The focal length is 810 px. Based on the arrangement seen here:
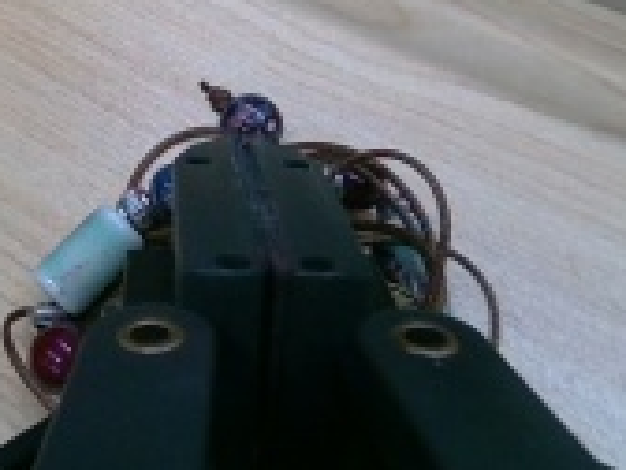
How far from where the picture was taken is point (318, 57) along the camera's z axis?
143 mm

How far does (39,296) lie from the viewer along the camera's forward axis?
120mm

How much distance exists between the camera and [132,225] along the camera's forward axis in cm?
9.7

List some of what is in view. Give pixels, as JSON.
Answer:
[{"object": "beaded cord", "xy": [87, 255]}]

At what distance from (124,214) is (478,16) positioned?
8.1cm

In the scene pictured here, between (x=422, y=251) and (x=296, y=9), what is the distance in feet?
0.20

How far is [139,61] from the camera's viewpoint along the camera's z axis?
14.2 cm

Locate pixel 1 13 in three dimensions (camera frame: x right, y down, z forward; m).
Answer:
(-0.060, -0.043, 0.148)

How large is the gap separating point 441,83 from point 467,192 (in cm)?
2.1

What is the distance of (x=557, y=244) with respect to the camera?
0.13 meters

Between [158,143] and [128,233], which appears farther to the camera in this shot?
[158,143]

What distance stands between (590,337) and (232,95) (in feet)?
0.22

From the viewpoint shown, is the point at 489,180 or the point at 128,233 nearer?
the point at 128,233

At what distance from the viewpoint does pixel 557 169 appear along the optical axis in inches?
5.26

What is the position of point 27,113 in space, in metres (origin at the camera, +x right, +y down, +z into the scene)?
(-0.050, -0.021, 0.136)

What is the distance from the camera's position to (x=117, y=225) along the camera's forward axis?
96mm

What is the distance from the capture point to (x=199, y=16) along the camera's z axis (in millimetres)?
147
